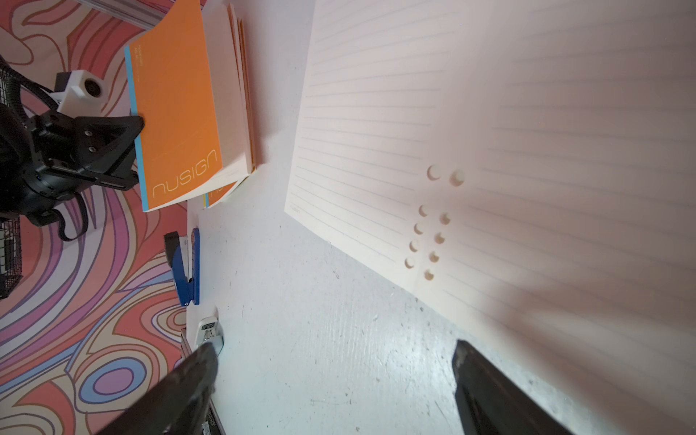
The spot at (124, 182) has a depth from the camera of 13.6 in.
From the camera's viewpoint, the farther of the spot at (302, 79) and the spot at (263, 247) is the spot at (263, 247).
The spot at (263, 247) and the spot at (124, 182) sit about 9.3 in from each other.
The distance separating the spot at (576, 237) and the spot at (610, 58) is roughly 2.3 in.
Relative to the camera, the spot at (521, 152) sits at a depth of 4.0 in.
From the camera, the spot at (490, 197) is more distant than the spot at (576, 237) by 0.8 in.
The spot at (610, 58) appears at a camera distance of 3.2 in.
